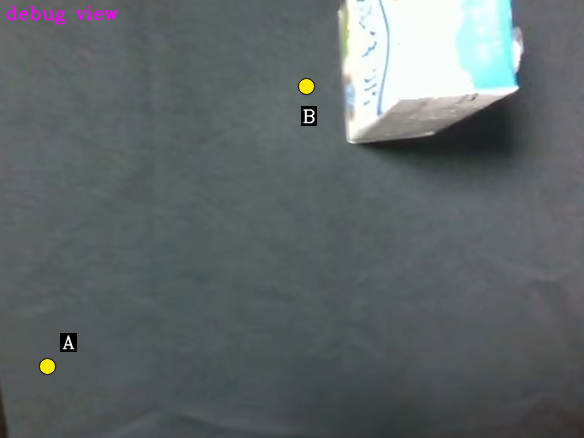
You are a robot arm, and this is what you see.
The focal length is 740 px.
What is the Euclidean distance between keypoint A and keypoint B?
18.3cm
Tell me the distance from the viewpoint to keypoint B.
36.0cm
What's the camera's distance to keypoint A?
34.9cm
